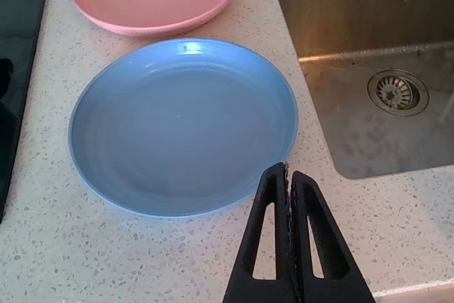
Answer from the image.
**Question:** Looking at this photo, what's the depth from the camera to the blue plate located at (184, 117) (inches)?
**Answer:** 12.7 in

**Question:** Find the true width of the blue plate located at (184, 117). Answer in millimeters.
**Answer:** 192 mm

